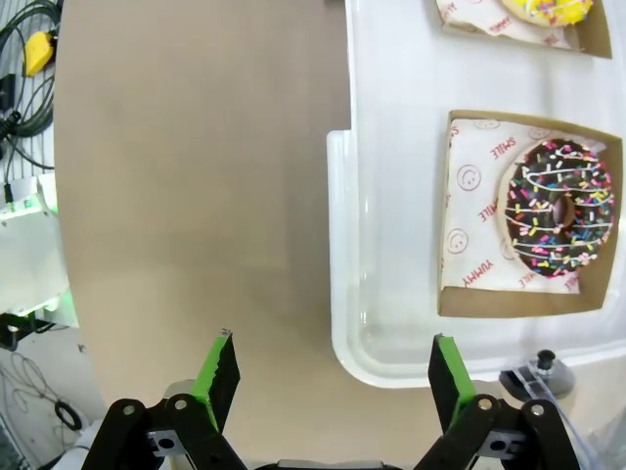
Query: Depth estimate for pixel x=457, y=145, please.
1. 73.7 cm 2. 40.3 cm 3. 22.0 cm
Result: 3. 22.0 cm
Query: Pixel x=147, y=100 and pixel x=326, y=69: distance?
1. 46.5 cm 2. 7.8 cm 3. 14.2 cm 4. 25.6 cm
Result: 3. 14.2 cm
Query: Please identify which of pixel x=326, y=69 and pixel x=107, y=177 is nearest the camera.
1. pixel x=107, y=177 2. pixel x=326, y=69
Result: 2. pixel x=326, y=69
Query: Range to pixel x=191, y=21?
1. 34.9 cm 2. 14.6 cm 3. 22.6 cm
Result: 3. 22.6 cm
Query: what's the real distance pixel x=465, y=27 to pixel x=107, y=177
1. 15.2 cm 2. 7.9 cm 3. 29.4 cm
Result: 3. 29.4 cm
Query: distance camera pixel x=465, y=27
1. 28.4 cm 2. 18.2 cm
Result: 2. 18.2 cm
